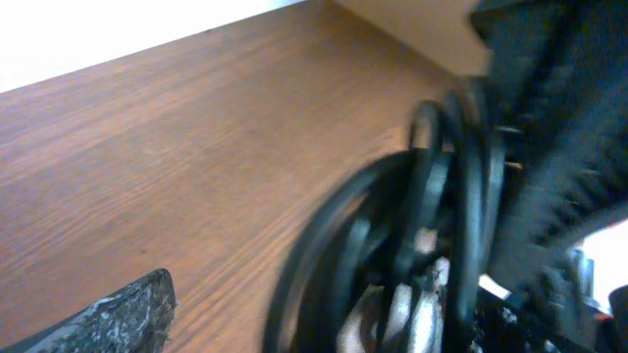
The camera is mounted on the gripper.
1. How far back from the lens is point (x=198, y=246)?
It's 36.8 cm away.
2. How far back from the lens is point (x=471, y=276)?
It's 8.0 cm away.
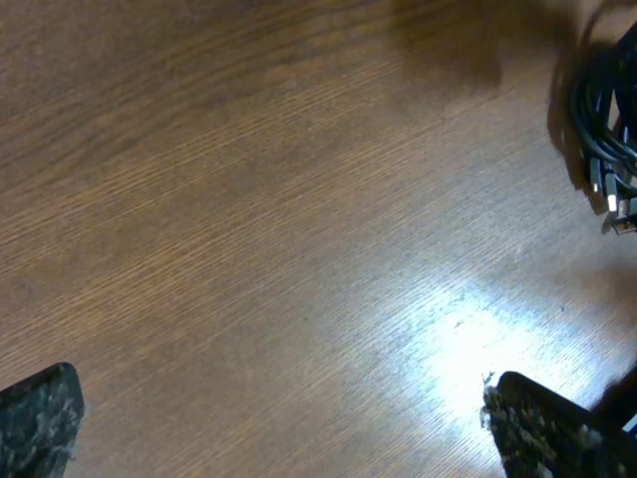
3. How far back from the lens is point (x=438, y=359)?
It's 28.9 cm away.
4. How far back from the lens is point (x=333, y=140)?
It's 26.5 cm away.
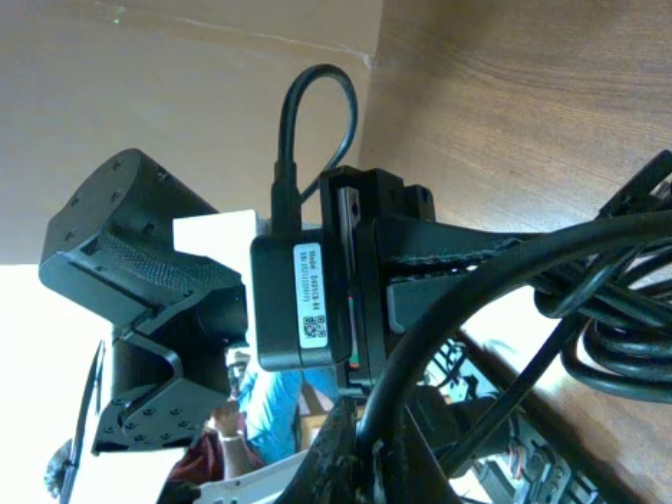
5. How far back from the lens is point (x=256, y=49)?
It's 79.9 cm away.
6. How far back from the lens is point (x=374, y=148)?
It's 87.2 cm away.
